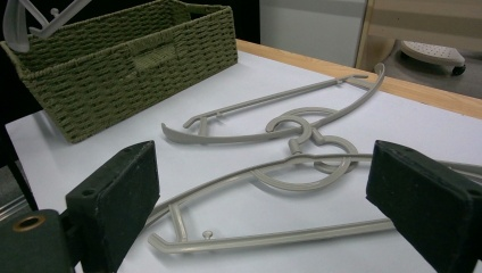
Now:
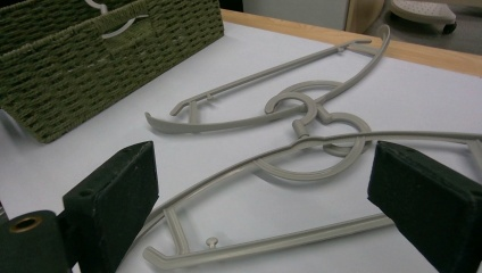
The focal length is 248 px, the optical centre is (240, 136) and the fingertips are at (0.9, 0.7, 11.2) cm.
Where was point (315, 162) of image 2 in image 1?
[305, 176]
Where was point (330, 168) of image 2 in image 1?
[317, 182]
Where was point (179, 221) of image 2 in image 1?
[181, 215]
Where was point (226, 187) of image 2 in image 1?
[225, 191]
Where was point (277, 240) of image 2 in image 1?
[264, 238]
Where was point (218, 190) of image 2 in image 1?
[218, 193]
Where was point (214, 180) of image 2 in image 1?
[215, 184]
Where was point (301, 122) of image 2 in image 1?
[296, 141]
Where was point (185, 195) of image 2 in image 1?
[190, 194]
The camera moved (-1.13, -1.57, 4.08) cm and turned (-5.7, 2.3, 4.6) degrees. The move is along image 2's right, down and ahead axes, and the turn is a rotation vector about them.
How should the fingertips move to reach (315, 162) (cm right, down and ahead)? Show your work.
Same point in image 1: (305, 176)
Lens distortion: small
Without the rotation = (305, 176) rotated by (5.7, -2.3, -4.6) degrees = (296, 146)
Disparity in x = 296 − 315 = -19 px
Pixels from centre = 296 − 240 = 56 px
Depth = (focal length × move right − pixels from centre × move ahead) ÷ disparity = (248 × (-1.13) − 56 × 4.08) ÷ (-19) = (-280.24 − 228.48) ÷ (-19) = -508.72 ÷ (-19) = 26.8 cm
Right of the camera = (x − centre x) × depth ÷ focal length = (315 − 240) × 26.8 ÷ 248 = 8.1 cm
Down from the camera = (y − centre y) × depth ÷ focal length = (162 − 136) × 26.8 ÷ 248 = 2.8 cm
From the fingertips = (right, down, depth) − fingertips = (8.1, 2.8, 26.8) − (0.9, 0.7, 11.2) = (7.2, 2.1, 15.6) cm
Between the fingers? no
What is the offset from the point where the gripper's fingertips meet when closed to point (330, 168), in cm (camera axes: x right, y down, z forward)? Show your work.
Same point in image 1: (317, 182)
Lens distortion: small
Without the rotation = (317, 182) rotated by (5.7, -2.3, -4.6) degrees = (308, 151)
Disparity in x = 308 − 330 = -22 px
Pixels from centre = 308 − 240 = 68 px
Depth = (focal length × move right − pixels from centre × move ahead) ÷ disparity = (248 × (-1.13) − 68 × 4.08) ÷ (-22) = (-280.24 − 277.44) ÷ (-22) = -557.68 ÷ (-22) = 25.3 cm
Right of the camera = (x − centre x) × depth ÷ focal length = (330 − 240) × 25.3 ÷ 248 = 9.2 cm
Down from the camera = (y − centre y) × depth ÷ focal length = (168 − 136) × 25.3 ÷ 248 = 3.3 cm
From the fingertips = (right, down, depth) − fingertips = (9.2, 3.3, 25.3) − (0.9, 0.7, 11.2) = (8.3, 2.6, 14.1) cm
Between the fingers? no
